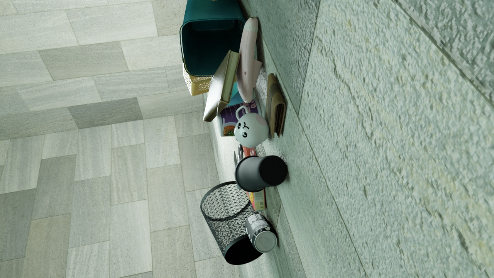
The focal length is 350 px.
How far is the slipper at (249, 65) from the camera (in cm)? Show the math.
Edges: (255, 17), (245, 102)
Real size across the view ~ 22.4 cm
Apparent size = sqrt((255 - 245)**2 + (102 - 17)**2) = 86 px
Distance from the camera = focal length * real size / apparent size = 350 * 22.4 / 86 = 91.2 cm
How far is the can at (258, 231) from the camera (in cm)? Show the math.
Edges: (249, 216), (271, 250)
Real size across the view ~ 13.0 cm
Apparent size = sqrt((271 - 249)**2 + (250 - 216)**2) = 40 px
Distance from the camera = focal length * real size / apparent size = 350 * 13.0 / 40 = 113.8 cm
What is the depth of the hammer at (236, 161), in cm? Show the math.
Edges: (238, 146), (240, 189)
Real size across the view ~ 16.3 cm
Apparent size = sqrt((240 - 238)**2 + (189 - 146)**2) = 43 px
Distance from the camera = focal length * real size / apparent size = 350 * 16.3 / 43 = 132.7 cm
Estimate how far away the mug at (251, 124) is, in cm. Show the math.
Edges: (246, 106), (246, 147)
Real size across the view ~ 11.2 cm
Apparent size = 147 - 106 = 41 px
Distance from the camera = focal length * real size / apparent size = 350 * 11.2 / 41 = 95.6 cm
